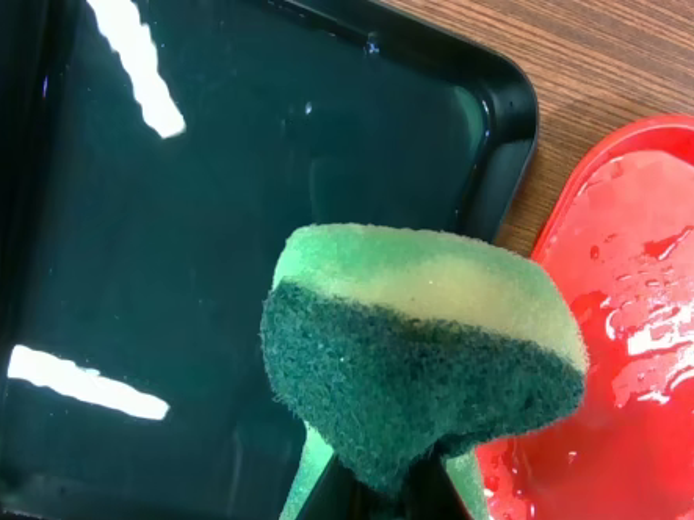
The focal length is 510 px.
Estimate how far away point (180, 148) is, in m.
0.206
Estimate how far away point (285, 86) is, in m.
0.204
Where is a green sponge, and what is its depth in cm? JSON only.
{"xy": [423, 346], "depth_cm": 7.4}
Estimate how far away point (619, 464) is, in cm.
27.9
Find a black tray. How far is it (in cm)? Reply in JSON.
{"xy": [110, 227], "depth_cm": 21.1}
